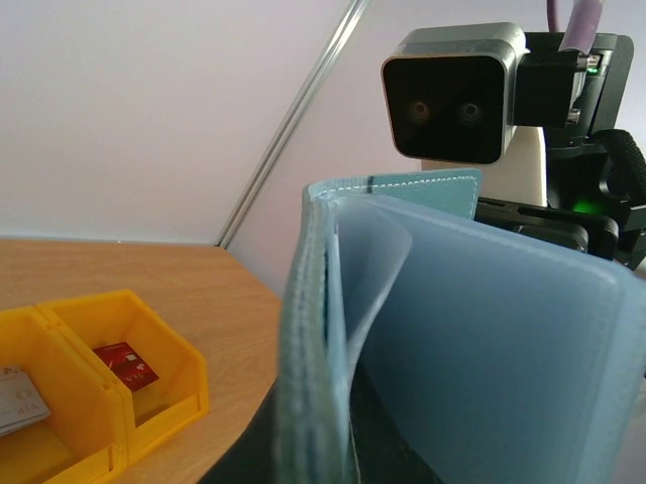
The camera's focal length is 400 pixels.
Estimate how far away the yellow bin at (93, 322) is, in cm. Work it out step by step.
True size ≈ 18.0 cm
Edge pixels: (98, 294), (177, 430)
Size in pixels = √((177 - 98)² + (430 - 294)²) = 157 px
Depth = focal length × true size / size in pixels = 400 × 18.0 / 157 = 45.9 cm
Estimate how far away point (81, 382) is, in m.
0.356
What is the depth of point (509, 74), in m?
0.117
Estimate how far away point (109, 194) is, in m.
0.713
